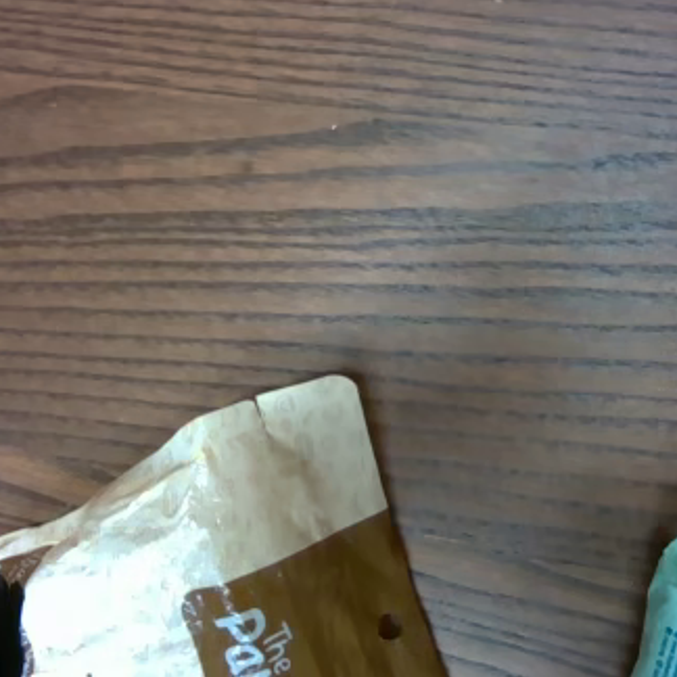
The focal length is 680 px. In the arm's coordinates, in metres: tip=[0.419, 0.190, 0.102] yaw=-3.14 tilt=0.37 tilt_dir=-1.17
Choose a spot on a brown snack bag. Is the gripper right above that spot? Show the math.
Brown snack bag: at (226, 627)
Spot straight below the gripper: (439, 451)
Offset right in the picture ≈ -0.054 m
Offset up in the picture ≈ -0.043 m
Picture right, in the arm's axes = (cos(yaw), sin(yaw)) = (cos(-3.14), sin(-3.14)) = (-1.000, -0.002)
Picture up, in the arm's axes = (-sin(yaw), cos(yaw)) = (0.002, -1.000)
Move = offset right × picture right + offset up × picture up = -0.054 × (-1.000, -0.002) + (-0.043) × (0.002, -1.000) = (0.054, 0.043) m
Target = tip + move = (0.419, 0.190) + (0.054, 0.043) = (0.473, 0.233) m
Distance to move = √(0.054² + 0.043²) = 0.069 m
Lined up (within 0.02 m)? 0.069 ≥ 0.02, so no
